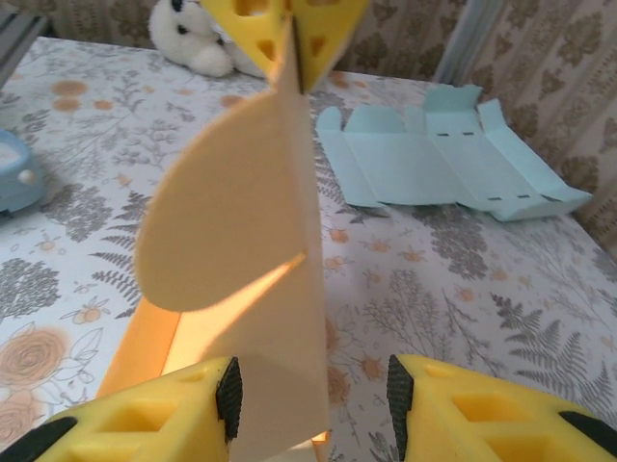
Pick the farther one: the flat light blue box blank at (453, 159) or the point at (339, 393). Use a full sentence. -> Comparing how far the flat light blue box blank at (453, 159) and the point at (339, 393) are from the camera, the farther is the flat light blue box blank at (453, 159).
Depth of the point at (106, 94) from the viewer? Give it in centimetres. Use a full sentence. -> Looking through the camera, the point at (106, 94) is about 47.5 cm away.
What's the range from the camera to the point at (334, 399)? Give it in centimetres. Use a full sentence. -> The range from the camera to the point at (334, 399) is 27.0 cm.
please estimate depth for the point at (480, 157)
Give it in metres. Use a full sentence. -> In camera coordinates, the point at (480, 157) has a depth of 0.556 m.
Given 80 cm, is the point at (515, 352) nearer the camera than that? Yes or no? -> Yes.
